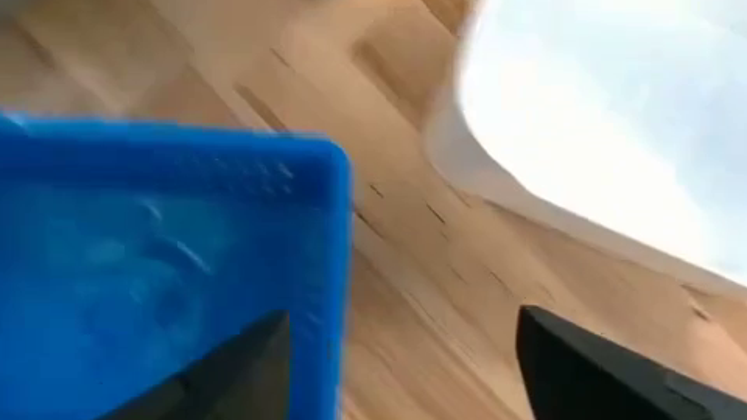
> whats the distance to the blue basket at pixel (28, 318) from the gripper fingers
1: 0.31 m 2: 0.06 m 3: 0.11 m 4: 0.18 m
4: 0.18 m
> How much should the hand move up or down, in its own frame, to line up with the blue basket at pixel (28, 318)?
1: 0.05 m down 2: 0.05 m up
1: 0.05 m down
